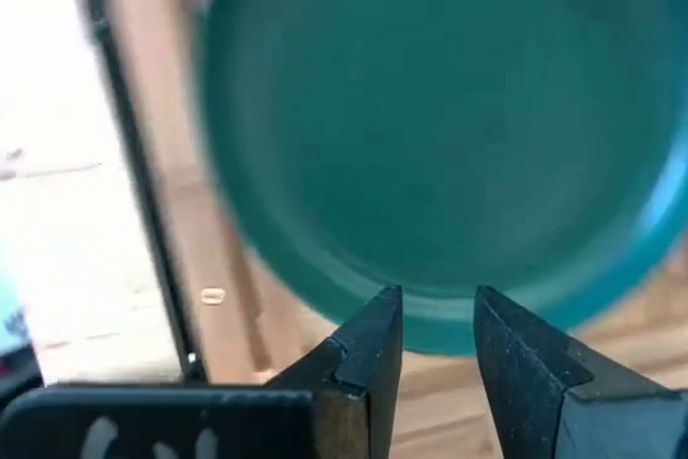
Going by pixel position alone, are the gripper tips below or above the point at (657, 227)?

The gripper tips appear below the point at (657, 227) in the picture.

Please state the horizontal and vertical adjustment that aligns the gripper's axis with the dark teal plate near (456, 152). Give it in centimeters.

Move 1.1 centimeters to the right and 2.7 centimeters up.

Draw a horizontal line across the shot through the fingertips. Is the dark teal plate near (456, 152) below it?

No.

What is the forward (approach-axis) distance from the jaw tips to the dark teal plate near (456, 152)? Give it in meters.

About 0.081 meters.

